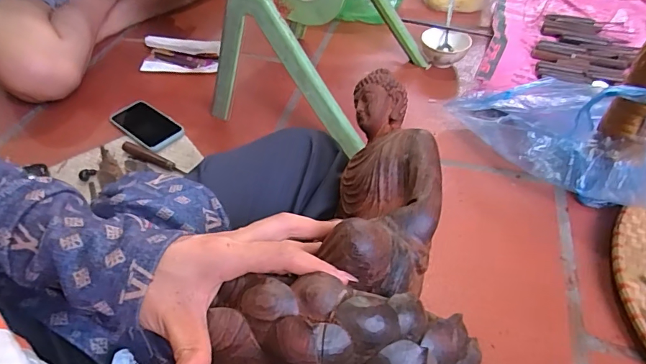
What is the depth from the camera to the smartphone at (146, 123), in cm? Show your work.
Opposite edges: (122, 109), (173, 143)
Real span across the line of sight ≈ 12.2 cm
Span in pixels = √((173 − 122)² + (143 − 109)²) = 61 px
Focal length ≈ 420 px
Distance from the camera = focal length × real span ÷ span in pixels = 420 × 12.2 ÷ 61 = 84.0 cm
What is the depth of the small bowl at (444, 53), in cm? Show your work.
Opposite edges: (421, 44), (472, 44)
Real span across the line of sight ≈ 11.5 cm
Span in pixels = 472 − 421 = 51 px
Distance from the camera = focal length × real span ÷ span in pixels = 420 × 11.5 ÷ 51 = 94.7 cm
